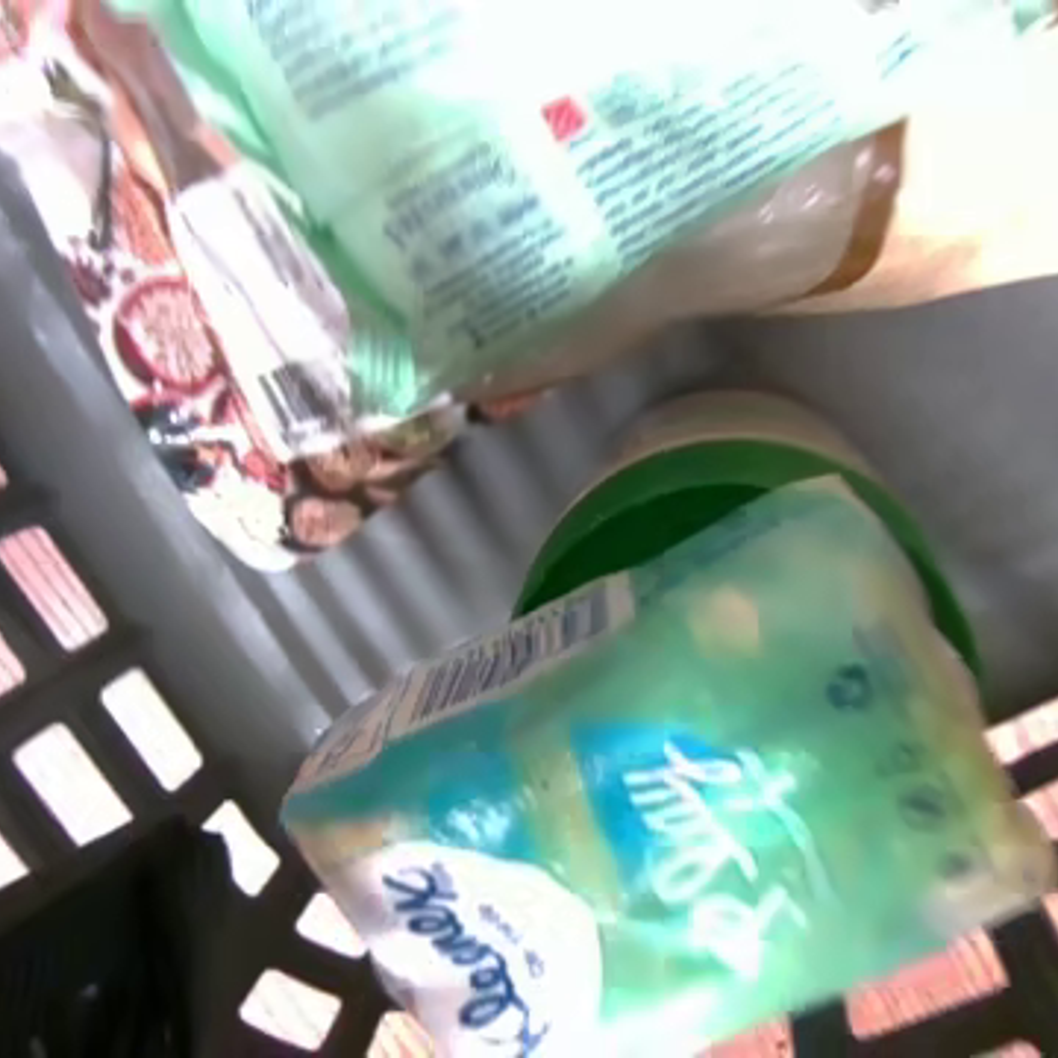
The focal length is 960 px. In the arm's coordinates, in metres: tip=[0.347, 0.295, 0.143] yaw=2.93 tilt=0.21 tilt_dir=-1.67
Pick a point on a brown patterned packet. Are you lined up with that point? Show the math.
Brown patterned packet: at (192, 324)
Spot straight below the gripper: (660, 835)
Offset right in the image ≈ -0.091 m
Offset up in the image ≈ 0.049 m
Image right, in the arm's axes = (cos(yaw), sin(yaw)) = (cos(2.93), sin(2.93)) = (-0.978, 0.210)
Image up, in the arm's axes = (-sin(yaw), cos(yaw)) = (-0.210, -0.978)
Move = offset right × image right + offset up × image up = -0.091 × (-0.978, 0.210) + 0.049 × (-0.210, -0.978) = (0.079, -0.067) m
Goal = tip + move = (0.347, 0.295) + (0.079, -0.067) = (0.426, 0.228) m
Length of the move = √(0.079² + (-0.067)²) = 0.104 m
Lined up (within 0.02 m)? 0.104 ≥ 0.02, so no
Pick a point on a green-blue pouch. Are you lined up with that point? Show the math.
Green-blue pouch: at (665, 794)
Spot straight below the gripper: (660, 835)
Offset right in the image ≈ 0.001 m
Offset up in the image ≈ 0.005 m
Image right, in the arm's axes = (cos(yaw), sin(yaw)) = (cos(2.93), sin(2.93)) = (-0.978, 0.210)
Image up, in the arm's axes = (-sin(yaw), cos(yaw)) = (-0.210, -0.978)
Move = offset right × image right + offset up × image up = 0.001 × (-0.978, 0.210) + 0.005 × (-0.210, -0.978) = (-0.002, -0.005) m
Goal = tip + move = (0.347, 0.295) + (-0.002, -0.005) = (0.345, 0.290) m
Length of the move = √((-0.002)² + (-0.005)²) = 0.005 m
Lined up (within 0.02 m)? 0.005 < 0.02, so yes
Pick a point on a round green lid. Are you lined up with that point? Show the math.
Round green lid: at (665, 504)
Spot straight below the gripper: (660, 835)
Offset right in the image ≈ 0.000 m
Offset up in the image ≈ 0.030 m
Image right, in the arm's axes = (cos(yaw), sin(yaw)) = (cos(2.93), sin(2.93)) = (-0.978, 0.210)
Image up, in the arm's axes = (-sin(yaw), cos(yaw)) = (-0.210, -0.978)
Move = offset right × image right + offset up × image up = 0.000 × (-0.978, 0.210) + 0.030 × (-0.210, -0.978) = (-0.006, -0.029) m
Goal = tip + move = (0.347, 0.295) + (-0.006, -0.029) = (0.341, 0.266) m
Length of the move = √((-0.006)² + (-0.029)²) = 0.030 m
Lined up (within 0.02 m)? 0.030 ≥ 0.02, so no
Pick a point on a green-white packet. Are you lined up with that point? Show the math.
Green-white packet: at (518, 177)
Spot straight below the gripper: (660, 835)
Offset right in the image ≈ -0.023 m
Offset up in the image ≈ 0.072 m
Image right, in the arm's axes = (cos(yaw), sin(yaw)) = (cos(2.93), sin(2.93)) = (-0.978, 0.210)
Image up, in the arm's axes = (-sin(yaw), cos(yaw)) = (-0.210, -0.978)
Move = offset right × image right + offset up × image up = -0.023 × (-0.978, 0.210) + 0.072 × (-0.210, -0.978) = (0.007, -0.075) m
Goal = tip + move = (0.347, 0.295) + (0.007, -0.075) = (0.354, 0.220) m
Length of the move = √(0.007² + (-0.075)²) = 0.075 m
Lined up (within 0.02 m)? 0.075 ≥ 0.02, so no
